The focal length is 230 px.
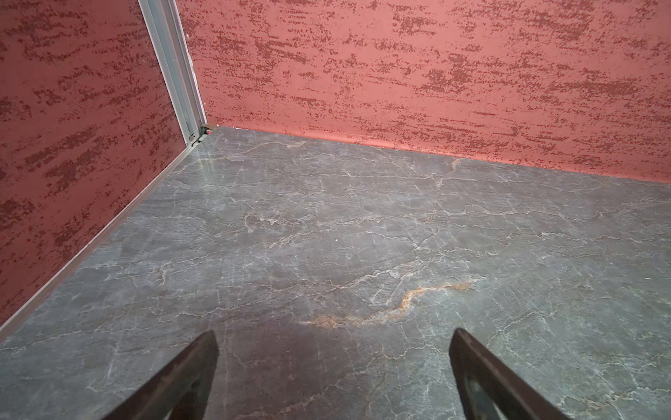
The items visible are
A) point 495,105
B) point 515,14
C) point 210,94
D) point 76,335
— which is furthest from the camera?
point 210,94

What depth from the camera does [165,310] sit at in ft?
0.64

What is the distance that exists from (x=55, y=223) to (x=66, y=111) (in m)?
0.11

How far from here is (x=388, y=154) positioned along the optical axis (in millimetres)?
408

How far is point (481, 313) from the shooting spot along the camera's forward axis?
0.22 meters

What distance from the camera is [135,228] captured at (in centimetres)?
25.1

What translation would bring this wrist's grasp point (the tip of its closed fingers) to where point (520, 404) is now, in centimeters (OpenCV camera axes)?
(4.9, -0.4, -3.3)

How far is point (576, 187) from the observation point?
38.4 cm

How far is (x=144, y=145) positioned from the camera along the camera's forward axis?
356mm

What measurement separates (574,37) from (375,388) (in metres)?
0.48

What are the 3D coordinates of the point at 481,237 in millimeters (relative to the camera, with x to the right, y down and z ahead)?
(181, 33, 288)

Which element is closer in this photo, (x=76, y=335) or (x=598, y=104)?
(x=76, y=335)

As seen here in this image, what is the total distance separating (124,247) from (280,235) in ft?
0.49

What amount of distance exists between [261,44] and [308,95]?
0.10 m

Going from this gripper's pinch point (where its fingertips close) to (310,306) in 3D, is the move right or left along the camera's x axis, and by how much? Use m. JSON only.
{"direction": "left", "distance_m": 0.019}

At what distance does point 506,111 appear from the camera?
1.296 ft

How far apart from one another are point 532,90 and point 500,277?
0.30 meters

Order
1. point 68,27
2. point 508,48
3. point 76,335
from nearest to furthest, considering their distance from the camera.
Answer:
point 76,335 < point 68,27 < point 508,48

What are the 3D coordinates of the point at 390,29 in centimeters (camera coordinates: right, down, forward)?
(8.2, -24.1, 34.0)

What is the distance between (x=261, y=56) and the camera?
37.8 centimetres

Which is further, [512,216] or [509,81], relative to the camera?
[509,81]

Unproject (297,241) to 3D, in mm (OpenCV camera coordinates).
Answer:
(-39, 34, 259)

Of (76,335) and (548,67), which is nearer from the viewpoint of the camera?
(76,335)

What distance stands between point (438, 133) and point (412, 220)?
0.706 ft

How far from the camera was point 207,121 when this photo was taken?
454 mm

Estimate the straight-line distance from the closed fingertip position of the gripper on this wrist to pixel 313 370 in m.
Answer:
0.10

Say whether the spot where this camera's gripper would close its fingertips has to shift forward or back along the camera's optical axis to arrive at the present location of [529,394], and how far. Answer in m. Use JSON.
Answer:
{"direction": "back", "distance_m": 0.032}
